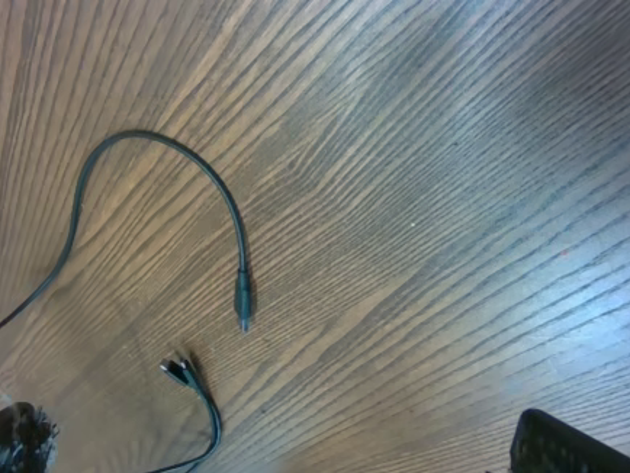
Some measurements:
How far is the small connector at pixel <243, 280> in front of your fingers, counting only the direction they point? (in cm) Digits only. 21.2
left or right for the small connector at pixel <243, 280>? left
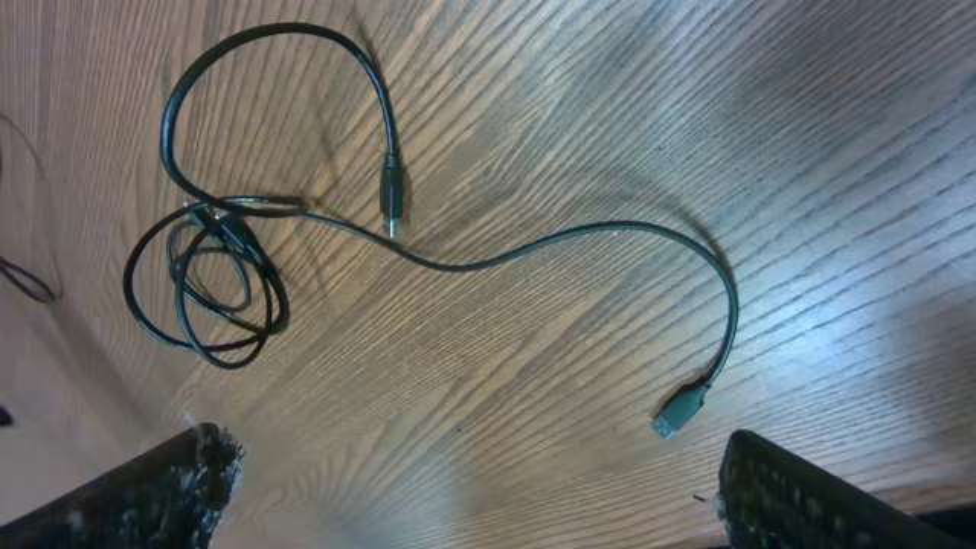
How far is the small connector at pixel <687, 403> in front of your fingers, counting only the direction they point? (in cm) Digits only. 15.2
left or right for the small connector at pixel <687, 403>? right
